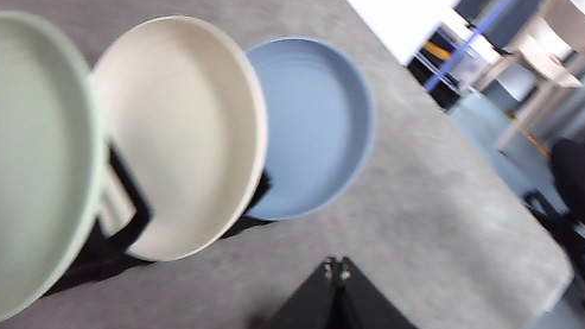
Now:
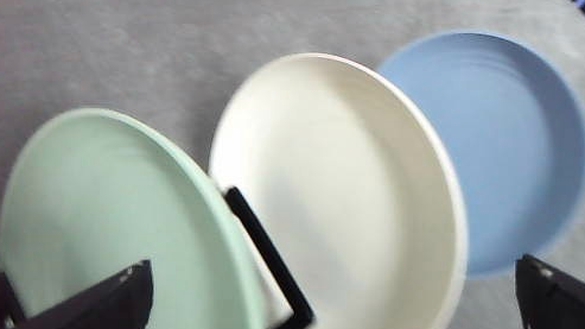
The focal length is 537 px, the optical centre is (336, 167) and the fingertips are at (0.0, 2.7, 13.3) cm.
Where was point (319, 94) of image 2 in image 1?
[173, 52]
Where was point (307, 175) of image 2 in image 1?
[161, 115]
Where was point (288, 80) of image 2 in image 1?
[151, 39]
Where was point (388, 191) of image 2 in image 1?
[218, 126]
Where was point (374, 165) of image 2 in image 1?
[210, 107]
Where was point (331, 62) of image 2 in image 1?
[184, 24]
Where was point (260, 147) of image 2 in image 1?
[125, 95]
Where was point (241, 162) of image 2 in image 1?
[109, 106]
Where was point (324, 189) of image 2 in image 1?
[173, 125]
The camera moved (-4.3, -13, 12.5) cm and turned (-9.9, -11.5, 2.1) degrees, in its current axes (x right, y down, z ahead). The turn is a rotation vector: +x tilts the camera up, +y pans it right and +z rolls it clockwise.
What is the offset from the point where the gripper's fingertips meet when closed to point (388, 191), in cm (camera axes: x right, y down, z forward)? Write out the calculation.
Match in image 1: (218, 126)
Lens distortion: small
Corrected for the turn = (218, 126) rotated by (9.9, 11.5, -2.1) degrees = (323, 35)
Shift in y = 35 - 191 = -156 px
Pixels from centre = 35 - 167 = -132 px
Depth = (focal length × move down - pixels from centre × move ahead) / shift = (537 × (-13) - (-132) × 12.5) / (-156) = (-6981 - (-1650)) / (-156) = -5331 / (-156) = 34.2 cm
Right of the camera = (x - centre x) × depth / focal length = (388 - 336) × 34.2 / 537 = 3.3 cm
Down from the camera = (y - centre y) × depth / focal length = (191 - 167) × 34.2 / 537 = 1.5 cm
Offset = (right, down, depth) - fingertips = (3.3, 1.5, 34.2) - (0.0, 2.7, 13.3) = (3.3, -1.2, 20.9) cm
Is that point where the fingertips would close? no
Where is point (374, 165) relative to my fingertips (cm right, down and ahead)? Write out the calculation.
Match in image 1: (210, 107)
Lens distortion: small
Corrected for the turn = (210, 107) rotated by (9.9, 11.5, -2.1) degrees = (314, 16)
Shift in y = 16 - 165 = -149 px
Pixels from centre = 16 - 167 = -151 px
Depth = (focal length × move down - pixels from centre × move ahead) / shift = (537 × (-13) - (-151) × 12.5) / (-149) = (-6981 - (-1887.5)) / (-149) = -5093.5 / (-149) = 34.2 cm
Right of the camera = (x - centre x) × depth / focal length = (374 - 336) × 34.2 / 537 = 2.4 cm
Down from the camera = (y - centre y) × depth / focal length = (165 - 167) × 34.2 / 537 = -0.1 cm
Offset = (right, down, depth) - fingertips = (2.4, -0.1, 34.2) - (0.0, 2.7, 13.3) = (2.4, -2.8, 20.9) cm
Is that point where the fingertips would close? no
